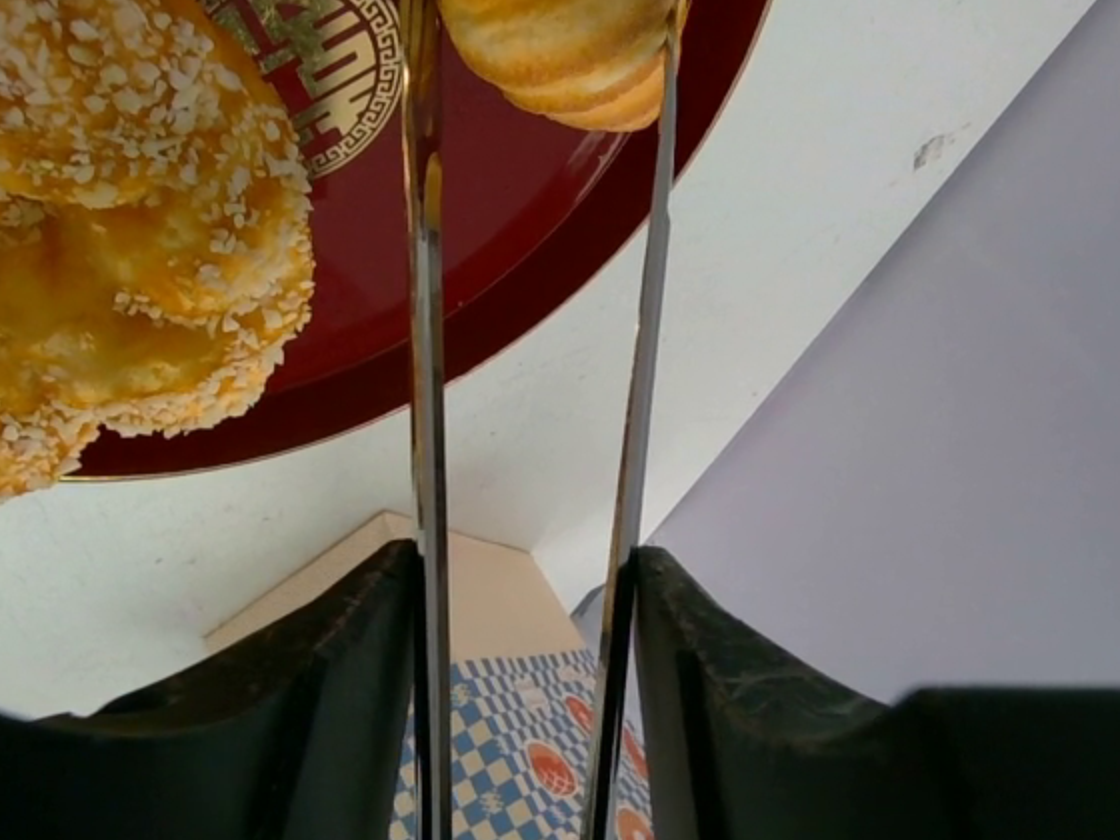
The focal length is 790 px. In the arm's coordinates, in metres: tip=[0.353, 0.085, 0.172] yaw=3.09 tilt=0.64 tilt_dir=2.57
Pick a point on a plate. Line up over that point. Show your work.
Plate: pixel (545, 199)
Going straight down, the gripper lands at: (211, 70)
Gap right in the image ≈ 0.094 m
Gap up in the image ≈ -0.100 m
Image right, in the arm's axes = (cos(yaw), sin(yaw)) = (cos(3.09), sin(3.09)) = (-0.999, 0.052)
Image up, in the arm's axes = (-sin(yaw), cos(yaw)) = (-0.052, -0.999)
Move = gap right × image right + gap up × image up = 0.094 × (-0.999, 0.052) + (-0.100) × (-0.052, -0.999) = (-0.089, 0.105) m
Goal = tip + move = (0.353, 0.085) + (-0.089, 0.105) = (0.264, 0.190) m
Distance to move = √((-0.089)² + 0.105²) = 0.138 m
Lined up to begin with (within 0.02 m)? 0.138 ≥ 0.02, so no
